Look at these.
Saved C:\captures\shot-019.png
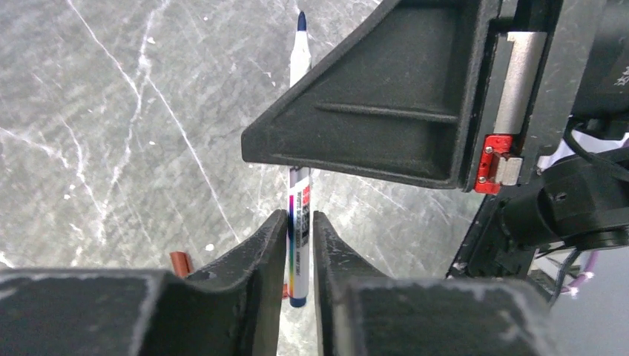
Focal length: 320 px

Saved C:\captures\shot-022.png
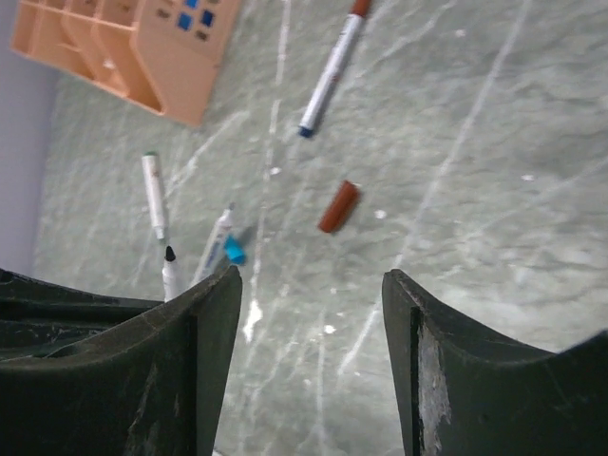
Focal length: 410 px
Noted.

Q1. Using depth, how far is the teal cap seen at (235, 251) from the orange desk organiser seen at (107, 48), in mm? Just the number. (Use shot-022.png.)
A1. 245

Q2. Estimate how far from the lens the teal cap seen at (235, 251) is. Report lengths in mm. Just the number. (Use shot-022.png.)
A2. 372

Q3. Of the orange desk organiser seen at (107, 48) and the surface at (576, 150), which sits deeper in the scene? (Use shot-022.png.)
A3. orange desk organiser seen at (107, 48)

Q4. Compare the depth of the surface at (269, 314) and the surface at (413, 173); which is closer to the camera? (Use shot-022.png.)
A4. surface at (413, 173)

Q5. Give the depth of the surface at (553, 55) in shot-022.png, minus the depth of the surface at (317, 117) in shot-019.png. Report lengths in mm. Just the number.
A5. 111

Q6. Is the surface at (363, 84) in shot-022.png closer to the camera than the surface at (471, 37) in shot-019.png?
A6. no

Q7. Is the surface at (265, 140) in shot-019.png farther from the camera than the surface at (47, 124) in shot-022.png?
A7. no

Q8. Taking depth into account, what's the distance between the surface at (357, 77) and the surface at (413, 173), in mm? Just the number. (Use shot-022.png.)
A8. 93

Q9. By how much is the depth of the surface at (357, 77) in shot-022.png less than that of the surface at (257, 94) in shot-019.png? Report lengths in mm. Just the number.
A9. 82

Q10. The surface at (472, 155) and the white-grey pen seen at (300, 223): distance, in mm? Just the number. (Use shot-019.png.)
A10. 72

